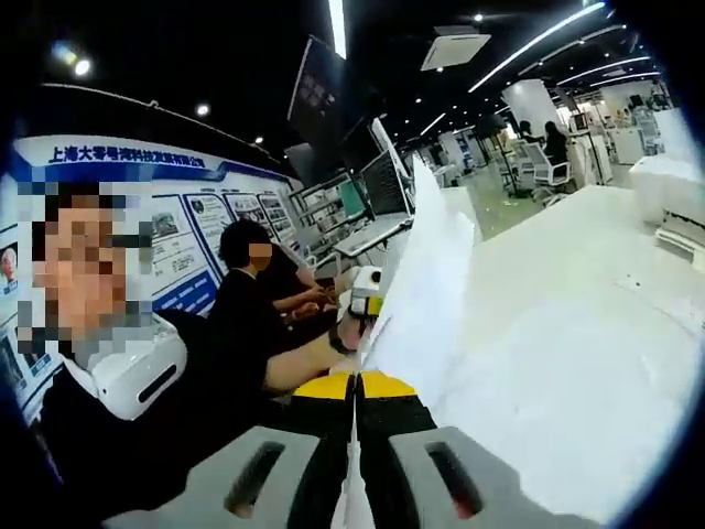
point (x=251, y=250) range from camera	38.2 inches.
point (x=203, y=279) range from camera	63.4 inches.
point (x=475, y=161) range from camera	171.4 inches.
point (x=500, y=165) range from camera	141.6 inches.
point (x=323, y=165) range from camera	60.6 inches.
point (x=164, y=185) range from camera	56.1 inches.
